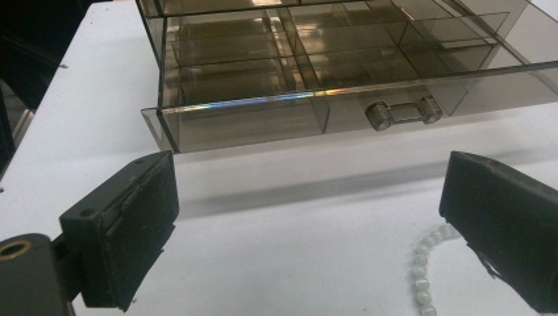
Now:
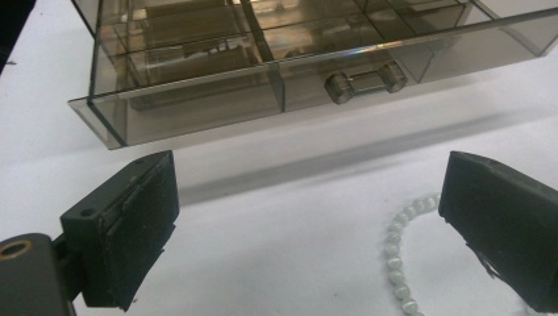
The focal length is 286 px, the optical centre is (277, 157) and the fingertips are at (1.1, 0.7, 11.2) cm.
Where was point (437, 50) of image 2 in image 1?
[471, 88]
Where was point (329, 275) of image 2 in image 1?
[359, 291]
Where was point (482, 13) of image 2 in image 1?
[510, 55]
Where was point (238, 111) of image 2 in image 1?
[283, 129]
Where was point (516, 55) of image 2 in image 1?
[543, 97]
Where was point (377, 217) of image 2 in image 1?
[404, 239]
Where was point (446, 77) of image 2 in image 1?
[476, 112]
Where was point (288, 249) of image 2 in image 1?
[320, 262]
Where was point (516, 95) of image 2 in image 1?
[539, 133]
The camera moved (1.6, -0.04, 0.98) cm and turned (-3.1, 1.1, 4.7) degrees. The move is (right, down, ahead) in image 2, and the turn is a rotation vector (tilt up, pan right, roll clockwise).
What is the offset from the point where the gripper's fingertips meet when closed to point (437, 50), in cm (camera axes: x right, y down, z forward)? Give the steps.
Same point in image 1: (471, 88)
Lens distortion: small
Corrected for the turn = (471, 88) rotated by (3.1, -1.1, -4.7) degrees = (459, 57)
Parallax in x = 459 - 437 = 22 px
Pixels from centre = 459 - 277 = 182 px
Depth = (focal length * move right - pixels from centre * move ahead) / parallax = (286 * 1.6 - 182 * 0.98) / 22 = (457.6 - 178.36) / 22 = 279.24 / 22 = 12.7 cm
Right of the camera = (x - centre x) * depth / focal length = (437 - 277) * 12.7 / 286 = 7.1 cm
Down from the camera = (y - centre y) * depth / focal length = (50 - 157) * 12.7 / 286 = -4.8 cm
Offset = (right, down, depth) - fingertips = (7.1, -4.8, 12.7) - (1.1, 0.7, 11.2) = (6.0, -5.5, 1.5) cm
Would closing now pinch that exact spot? no
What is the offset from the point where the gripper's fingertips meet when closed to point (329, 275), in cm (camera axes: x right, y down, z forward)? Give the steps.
Same point in image 1: (359, 291)
Lens distortion: small
Corrected for the turn = (359, 291) rotated by (3.1, -1.1, -4.7) degrees = (361, 265)
Parallax in x = 361 - 329 = 32 px
Pixels from centre = 361 - 277 = 84 px
Depth = (focal length * move right - pixels from centre * move ahead) / parallax = (286 * 1.6 - 84 * 0.98) / 32 = (457.6 - 82.32) / 32 = 375.28 / 32 = 11.7 cm
Right of the camera = (x - centre x) * depth / focal length = (329 - 277) * 11.7 / 286 = 2.1 cm
Down from the camera = (y - centre y) * depth / focal length = (275 - 157) * 11.7 / 286 = 4.8 cm
Offset = (right, down, depth) - fingertips = (2.1, 4.8, 11.7) - (1.1, 0.7, 11.2) = (1.0, 4.1, 0.5) cm
Would closing now pinch that exact spot? no
